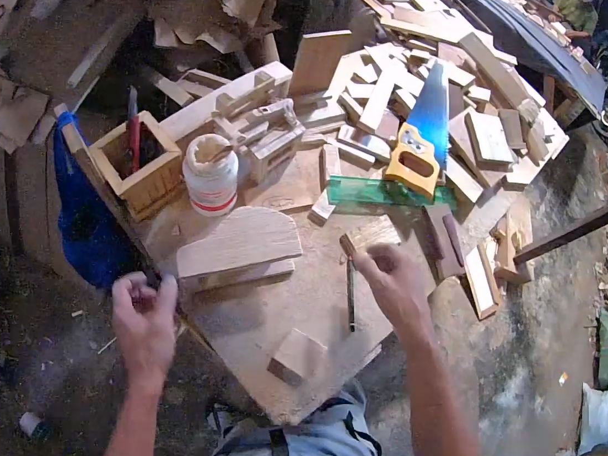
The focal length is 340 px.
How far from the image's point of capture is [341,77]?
0.72 metres

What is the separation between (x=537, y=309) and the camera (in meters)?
1.66

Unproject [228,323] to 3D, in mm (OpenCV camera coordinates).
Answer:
(-112, 140, 481)

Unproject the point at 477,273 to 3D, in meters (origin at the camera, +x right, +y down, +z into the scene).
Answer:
(0.884, 0.212, 1.555)

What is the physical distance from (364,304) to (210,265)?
0.831 ft

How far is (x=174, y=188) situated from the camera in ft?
1.73

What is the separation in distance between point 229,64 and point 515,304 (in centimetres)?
182.0

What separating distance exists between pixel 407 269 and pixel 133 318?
0.33 metres

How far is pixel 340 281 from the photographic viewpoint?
21.08 inches

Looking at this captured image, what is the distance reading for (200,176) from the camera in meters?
0.44

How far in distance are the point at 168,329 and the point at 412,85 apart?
0.68 m

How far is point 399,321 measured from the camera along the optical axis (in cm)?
37.2

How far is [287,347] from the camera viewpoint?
1.534 feet

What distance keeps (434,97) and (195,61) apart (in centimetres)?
61.3

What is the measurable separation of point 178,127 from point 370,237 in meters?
0.37

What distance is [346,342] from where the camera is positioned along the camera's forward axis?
0.50 m

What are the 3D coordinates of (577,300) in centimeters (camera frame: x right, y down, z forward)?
(187.9, 41.6, 171.2)

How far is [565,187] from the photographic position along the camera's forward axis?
212.7cm
